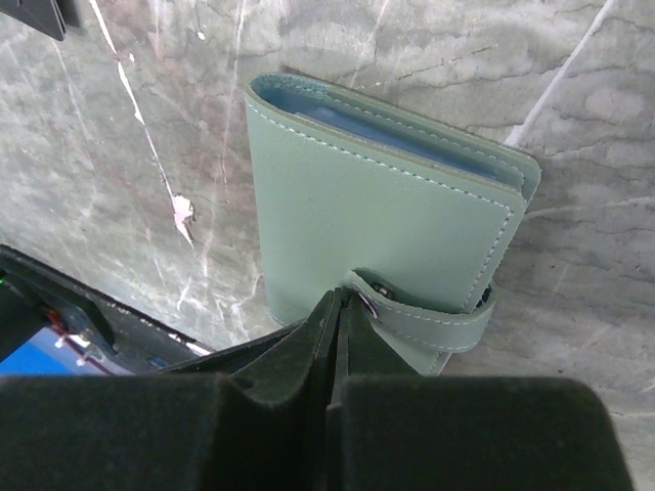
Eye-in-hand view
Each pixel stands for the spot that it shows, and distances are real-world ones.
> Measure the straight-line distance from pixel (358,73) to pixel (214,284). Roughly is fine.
154 mm.
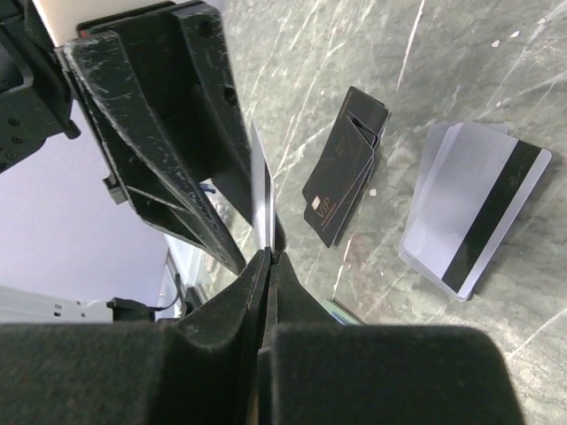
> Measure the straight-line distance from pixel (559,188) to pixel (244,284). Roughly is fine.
160 mm.
